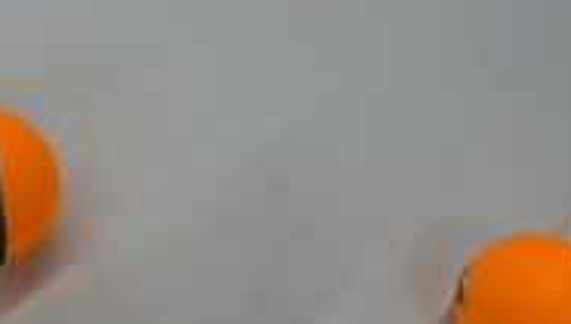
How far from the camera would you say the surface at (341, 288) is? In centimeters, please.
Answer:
19.1 centimetres
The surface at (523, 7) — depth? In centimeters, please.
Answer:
28.4 centimetres
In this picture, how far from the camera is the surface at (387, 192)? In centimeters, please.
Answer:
21.3 centimetres
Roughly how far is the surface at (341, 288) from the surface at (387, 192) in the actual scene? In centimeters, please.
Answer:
3.8 centimetres
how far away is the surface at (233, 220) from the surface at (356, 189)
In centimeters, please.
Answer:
4.2 centimetres
